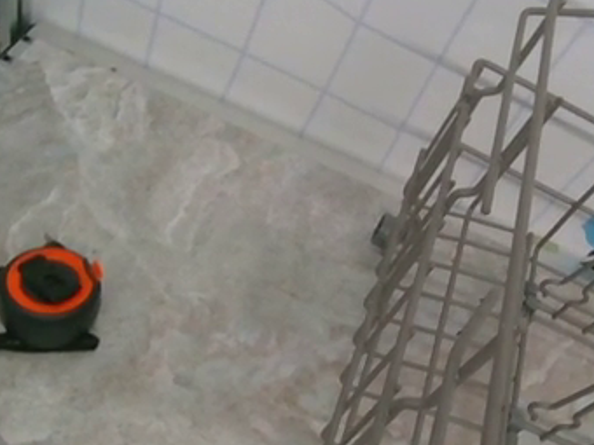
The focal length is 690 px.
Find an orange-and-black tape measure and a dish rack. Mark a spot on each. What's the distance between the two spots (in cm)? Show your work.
Orange-and-black tape measure: at (48, 290), depth ≈ 37.7 cm
Dish rack: at (544, 397), depth ≈ 51.4 cm
Gap across the image ≈ 32.1 cm
Depth gap = 51.4 − 37.7 = 13.7 cm
Total distance = √(gap across the image² + depth gap²) = √(32.1² + 13.7²) = 34.9 cm
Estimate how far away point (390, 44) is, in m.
0.53
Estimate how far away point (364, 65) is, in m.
0.55
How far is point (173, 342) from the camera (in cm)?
42.7
